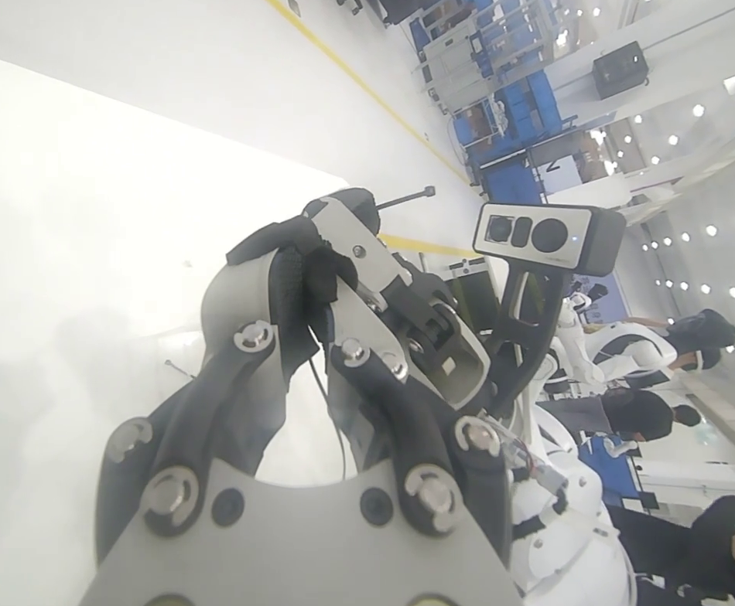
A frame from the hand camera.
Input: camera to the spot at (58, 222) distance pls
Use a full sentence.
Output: The distance from the camera to the spot at (58, 222) comes out to 24.7cm.
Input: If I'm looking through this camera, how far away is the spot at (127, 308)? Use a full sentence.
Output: From where the picture was taken, the spot at (127, 308) is about 29.0cm away.
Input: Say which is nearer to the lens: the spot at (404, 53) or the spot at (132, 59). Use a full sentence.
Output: Weighing the spot at (404, 53) against the spot at (132, 59) for camera distance, the nearer is the spot at (132, 59).
